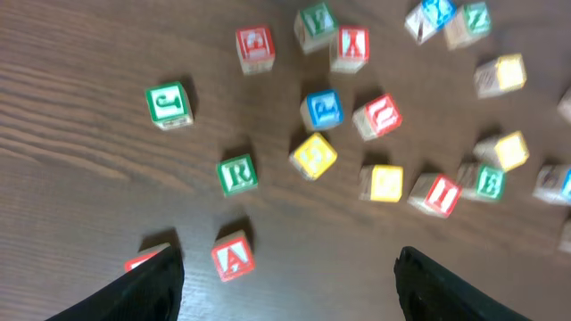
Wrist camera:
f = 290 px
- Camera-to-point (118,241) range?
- 0.260 m
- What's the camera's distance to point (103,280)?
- 0.256 m
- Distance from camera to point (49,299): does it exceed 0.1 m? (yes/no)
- yes
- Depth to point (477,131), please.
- 0.325 m
